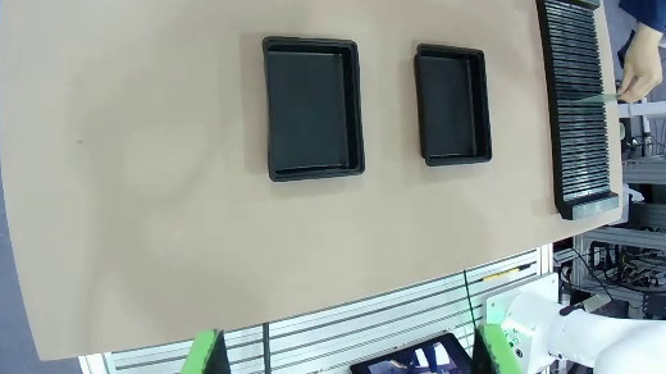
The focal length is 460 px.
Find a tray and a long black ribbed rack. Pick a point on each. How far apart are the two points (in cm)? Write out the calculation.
Tray: pixel (314, 96), depth ≈ 63.7 cm
Long black ribbed rack: pixel (568, 7), depth ≈ 83.8 cm
Difference across the image ≈ 56.8 cm
Depth difference = 83.8 − 63.7 = 20.1 cm
Distance = √(difference across the image² + depth difference²) = √(56.8² + 20.1²) = 60.3 cm
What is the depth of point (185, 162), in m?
0.566
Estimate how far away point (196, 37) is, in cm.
55.9
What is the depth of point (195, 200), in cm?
57.5
